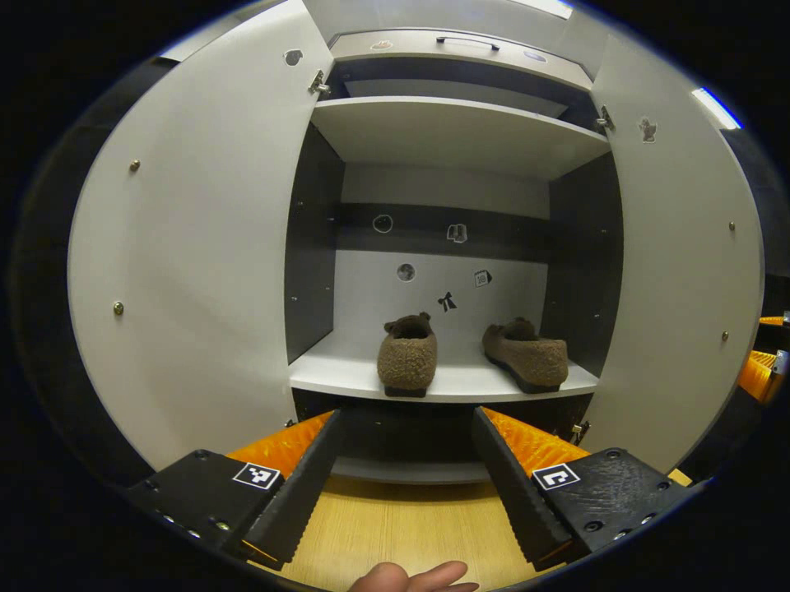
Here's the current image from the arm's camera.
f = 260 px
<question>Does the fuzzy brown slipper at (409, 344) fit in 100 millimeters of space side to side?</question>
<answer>yes</answer>
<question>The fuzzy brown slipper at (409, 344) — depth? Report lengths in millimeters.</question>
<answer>The distance from the camera to the fuzzy brown slipper at (409, 344) is 332 millimeters.</answer>
